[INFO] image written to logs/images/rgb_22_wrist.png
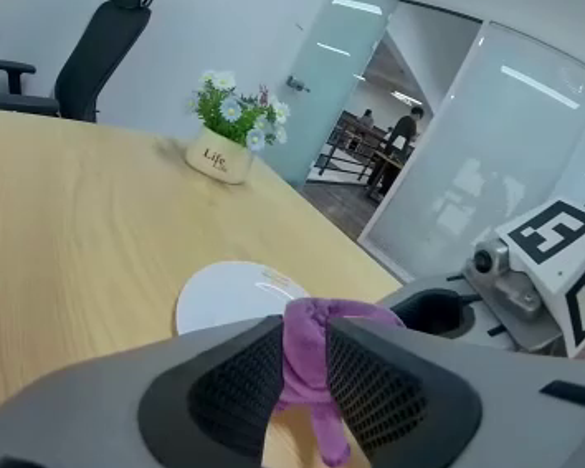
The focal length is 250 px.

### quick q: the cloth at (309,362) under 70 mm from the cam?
No.

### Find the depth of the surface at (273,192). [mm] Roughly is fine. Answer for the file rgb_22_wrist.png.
Its depth is about 524 mm.

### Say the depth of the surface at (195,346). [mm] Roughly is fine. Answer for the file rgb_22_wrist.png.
Estimated at 88 mm.

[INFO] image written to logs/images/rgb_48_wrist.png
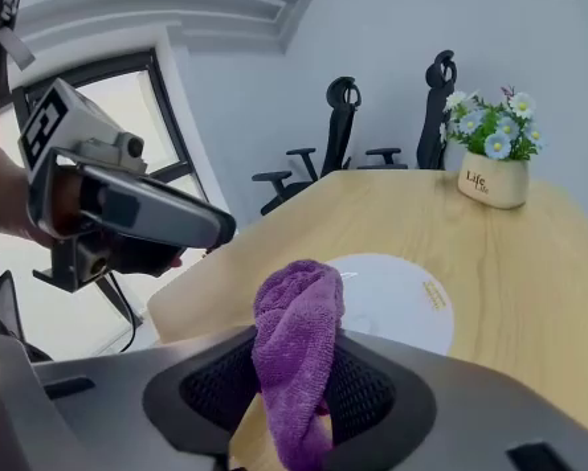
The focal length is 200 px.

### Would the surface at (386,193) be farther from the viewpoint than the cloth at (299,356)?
Yes.

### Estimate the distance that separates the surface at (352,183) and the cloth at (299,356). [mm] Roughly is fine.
I'd say 474 mm.

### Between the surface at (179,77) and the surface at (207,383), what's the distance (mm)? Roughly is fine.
1443 mm

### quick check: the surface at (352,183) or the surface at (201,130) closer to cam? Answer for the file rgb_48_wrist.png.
It looks like the surface at (352,183) is nearer.

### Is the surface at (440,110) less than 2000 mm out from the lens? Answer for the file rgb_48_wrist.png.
Yes.

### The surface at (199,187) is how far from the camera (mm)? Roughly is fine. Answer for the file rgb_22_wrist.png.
Its depth is about 392 mm.

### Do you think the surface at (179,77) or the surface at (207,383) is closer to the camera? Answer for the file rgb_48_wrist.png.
I'd say the surface at (207,383).

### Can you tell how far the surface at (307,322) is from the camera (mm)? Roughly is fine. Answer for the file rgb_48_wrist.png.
Roughly 85 mm from the viewpoint.

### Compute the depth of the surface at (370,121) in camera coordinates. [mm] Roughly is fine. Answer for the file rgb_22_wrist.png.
It's roughly 3507 mm from the lens.

